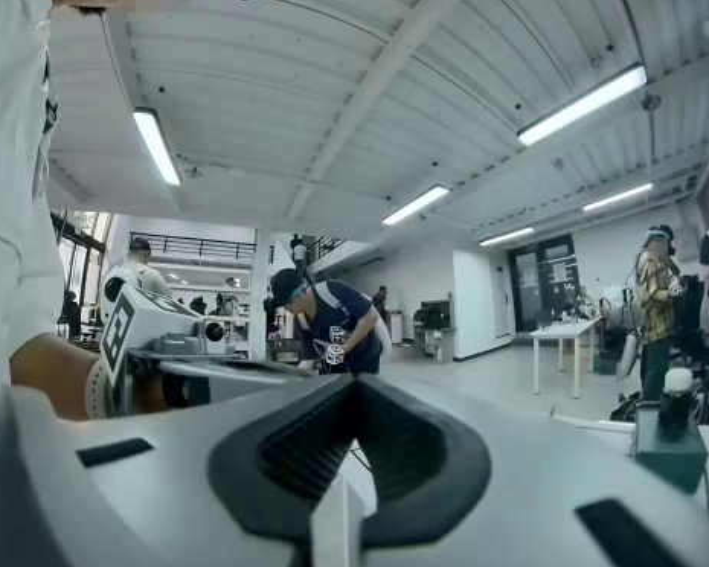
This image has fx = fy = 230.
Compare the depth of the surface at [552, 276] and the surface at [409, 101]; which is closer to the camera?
Pretty sure it's the surface at [409, 101].
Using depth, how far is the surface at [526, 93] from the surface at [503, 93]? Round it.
I'd say 0.2 m.
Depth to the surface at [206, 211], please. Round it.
Its depth is about 3.0 m.
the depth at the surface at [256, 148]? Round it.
1.9 m or so.
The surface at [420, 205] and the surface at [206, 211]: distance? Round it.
3.0 m or so.
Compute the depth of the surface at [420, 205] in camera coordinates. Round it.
Close to 2.4 m.
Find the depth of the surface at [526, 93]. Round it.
I'd estimate 1.2 m.
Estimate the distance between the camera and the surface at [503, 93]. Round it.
Roughly 1.2 m.
